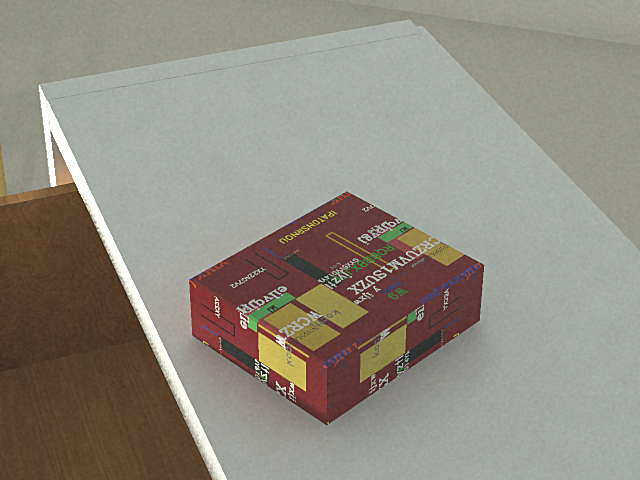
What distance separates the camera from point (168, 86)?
72.8cm

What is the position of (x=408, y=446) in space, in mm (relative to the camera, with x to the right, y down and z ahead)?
(31, 72, 518)

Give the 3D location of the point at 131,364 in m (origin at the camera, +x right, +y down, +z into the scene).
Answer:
(-0.098, 0.065, 0.776)

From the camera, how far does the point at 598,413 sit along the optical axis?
1.747 ft

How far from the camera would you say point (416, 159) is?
0.67 meters

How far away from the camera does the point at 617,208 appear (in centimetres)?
339.6

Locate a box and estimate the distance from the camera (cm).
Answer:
[336, 304], 53.8 cm

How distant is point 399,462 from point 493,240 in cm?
14.1

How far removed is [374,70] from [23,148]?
9.714ft

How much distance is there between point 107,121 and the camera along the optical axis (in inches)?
27.55

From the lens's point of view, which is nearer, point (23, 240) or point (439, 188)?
point (439, 188)

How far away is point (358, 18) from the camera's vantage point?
4.18 meters

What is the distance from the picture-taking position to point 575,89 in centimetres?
385.0

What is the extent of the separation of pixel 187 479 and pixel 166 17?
357.2 cm

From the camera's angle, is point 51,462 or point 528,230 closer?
point 528,230

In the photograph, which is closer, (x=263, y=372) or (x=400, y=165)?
(x=263, y=372)

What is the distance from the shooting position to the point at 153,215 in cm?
63.5

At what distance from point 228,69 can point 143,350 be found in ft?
0.52
